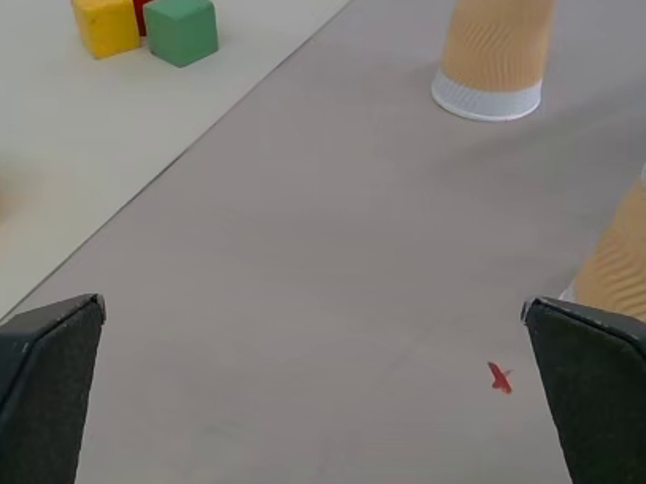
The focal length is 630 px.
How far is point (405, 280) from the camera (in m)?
0.315
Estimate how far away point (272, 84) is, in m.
0.459
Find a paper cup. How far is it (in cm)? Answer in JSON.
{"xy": [488, 78], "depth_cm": 39.7}
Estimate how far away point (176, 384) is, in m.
0.277
